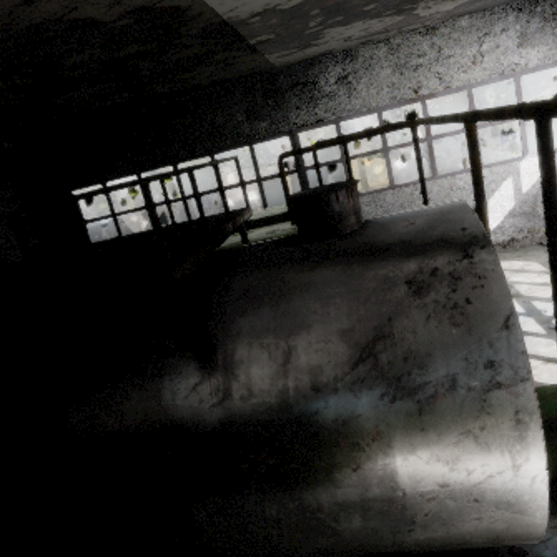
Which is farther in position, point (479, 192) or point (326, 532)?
point (479, 192)

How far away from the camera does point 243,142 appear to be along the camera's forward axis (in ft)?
56.0

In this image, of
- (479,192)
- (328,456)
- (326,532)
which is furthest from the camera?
(479,192)

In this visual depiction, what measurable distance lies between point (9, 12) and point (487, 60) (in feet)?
44.4

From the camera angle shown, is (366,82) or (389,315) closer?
(389,315)

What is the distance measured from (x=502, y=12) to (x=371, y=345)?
14509 mm

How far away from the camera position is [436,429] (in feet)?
14.1

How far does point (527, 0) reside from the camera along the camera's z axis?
1520cm

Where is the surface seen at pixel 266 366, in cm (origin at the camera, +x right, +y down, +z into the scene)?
(-11, 78, 463)

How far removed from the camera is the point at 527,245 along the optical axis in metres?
16.9

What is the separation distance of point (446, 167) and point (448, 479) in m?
36.7

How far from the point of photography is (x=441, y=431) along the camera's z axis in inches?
169

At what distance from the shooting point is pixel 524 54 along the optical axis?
15.5 meters

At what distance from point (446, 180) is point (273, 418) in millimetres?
13823

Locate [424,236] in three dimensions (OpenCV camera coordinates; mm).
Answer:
(1349, -371, 4996)

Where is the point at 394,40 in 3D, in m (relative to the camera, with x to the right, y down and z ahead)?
(3.35, -6.85, 15.83)

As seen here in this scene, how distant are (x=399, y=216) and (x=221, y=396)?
2.57 metres

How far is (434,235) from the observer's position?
498 centimetres

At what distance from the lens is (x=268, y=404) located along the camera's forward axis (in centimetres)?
455

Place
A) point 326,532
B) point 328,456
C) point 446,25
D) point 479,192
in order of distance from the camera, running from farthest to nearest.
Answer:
1. point 446,25
2. point 479,192
3. point 326,532
4. point 328,456

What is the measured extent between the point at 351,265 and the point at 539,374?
5.93 meters

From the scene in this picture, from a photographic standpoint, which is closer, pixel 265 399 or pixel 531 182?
pixel 265 399

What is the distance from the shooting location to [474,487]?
4384 mm
